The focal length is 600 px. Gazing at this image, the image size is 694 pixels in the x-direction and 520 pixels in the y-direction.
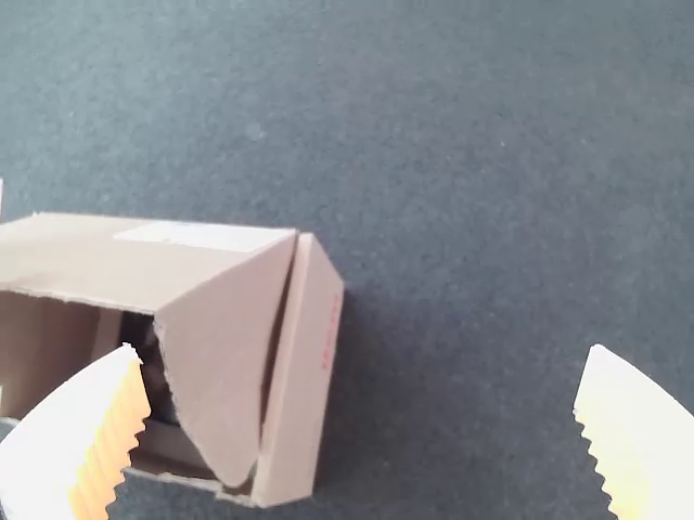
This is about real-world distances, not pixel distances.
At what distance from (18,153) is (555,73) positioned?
441 millimetres

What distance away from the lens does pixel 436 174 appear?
0.364 meters

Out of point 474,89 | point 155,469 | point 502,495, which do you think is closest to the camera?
point 155,469

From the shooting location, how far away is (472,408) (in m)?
0.317

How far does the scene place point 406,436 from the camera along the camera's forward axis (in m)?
0.318

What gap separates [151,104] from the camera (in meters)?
0.421

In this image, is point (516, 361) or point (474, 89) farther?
point (474, 89)

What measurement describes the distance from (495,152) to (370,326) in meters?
0.135

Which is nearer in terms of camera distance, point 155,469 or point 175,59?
point 155,469

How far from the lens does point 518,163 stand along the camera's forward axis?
1.178 feet

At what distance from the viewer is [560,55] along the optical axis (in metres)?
0.380

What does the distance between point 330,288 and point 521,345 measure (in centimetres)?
11.2

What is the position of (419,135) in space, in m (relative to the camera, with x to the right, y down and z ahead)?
(0.041, -0.088, 0.375)

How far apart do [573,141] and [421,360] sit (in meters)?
0.173

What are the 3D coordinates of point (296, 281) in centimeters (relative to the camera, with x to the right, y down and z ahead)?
(-2.6, 0.4, 26.3)

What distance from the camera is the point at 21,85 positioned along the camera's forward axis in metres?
0.465

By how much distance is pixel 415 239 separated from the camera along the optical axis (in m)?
0.353

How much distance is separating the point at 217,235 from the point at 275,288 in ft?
0.125

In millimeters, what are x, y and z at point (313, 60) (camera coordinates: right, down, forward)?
(-30, -154, 408)

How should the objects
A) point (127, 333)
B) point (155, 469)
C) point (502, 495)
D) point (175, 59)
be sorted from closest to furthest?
point (155, 469) → point (502, 495) → point (127, 333) → point (175, 59)

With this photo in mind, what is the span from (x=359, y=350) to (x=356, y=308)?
0.082ft

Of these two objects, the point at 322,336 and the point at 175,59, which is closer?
the point at 322,336

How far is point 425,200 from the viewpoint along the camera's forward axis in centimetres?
36.0
